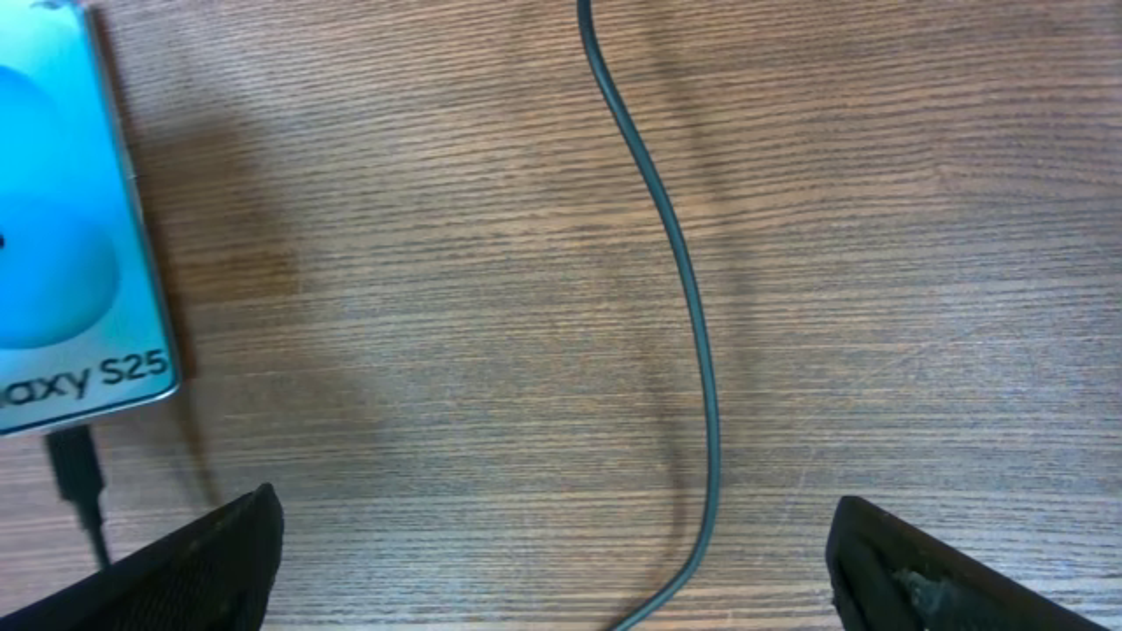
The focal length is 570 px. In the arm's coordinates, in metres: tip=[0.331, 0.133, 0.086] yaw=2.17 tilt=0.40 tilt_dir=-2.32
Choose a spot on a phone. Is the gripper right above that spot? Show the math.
Phone: pixel (88, 349)
Where the gripper would land: (583, 407)
Error right in the image ≈ -0.171 m
Error up in the image ≈ 0.017 m
Image right, in the arm's axes = (cos(yaw), sin(yaw)) = (cos(2.17), sin(2.17)) = (-0.564, 0.826)
Image up, in the arm's axes = (-sin(yaw), cos(yaw)) = (-0.826, -0.564)
Move = error right × image right + error up × image up = -0.171 × (-0.564, 0.826) + 0.017 × (-0.826, -0.564) = (0.082, -0.151) m
Goal = tip + move = (0.331, 0.133) + (0.082, -0.151) = (0.413, -0.018) m
Distance to move = √(0.082² + (-0.151)²) = 0.172 m
Lined up (within 0.02 m)? 0.172 ≥ 0.02, so no
